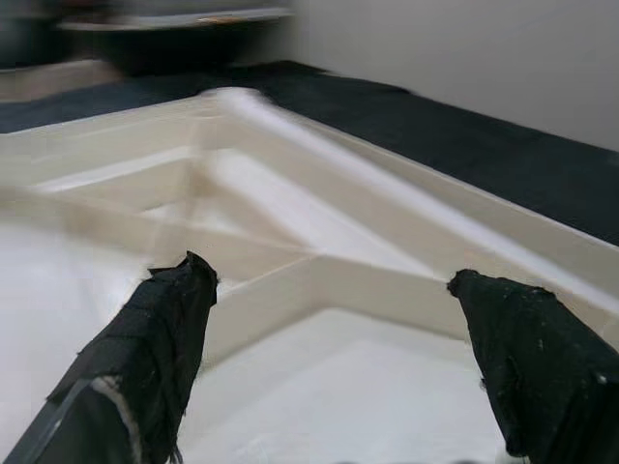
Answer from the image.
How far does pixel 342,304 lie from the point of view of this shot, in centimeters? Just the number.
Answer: 20.0
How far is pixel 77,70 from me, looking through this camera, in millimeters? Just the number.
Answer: 852
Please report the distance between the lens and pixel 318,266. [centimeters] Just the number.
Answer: 19.8
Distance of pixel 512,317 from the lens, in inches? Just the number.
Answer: 3.1
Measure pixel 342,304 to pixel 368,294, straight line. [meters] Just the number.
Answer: 0.014
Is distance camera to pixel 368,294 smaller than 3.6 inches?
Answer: No
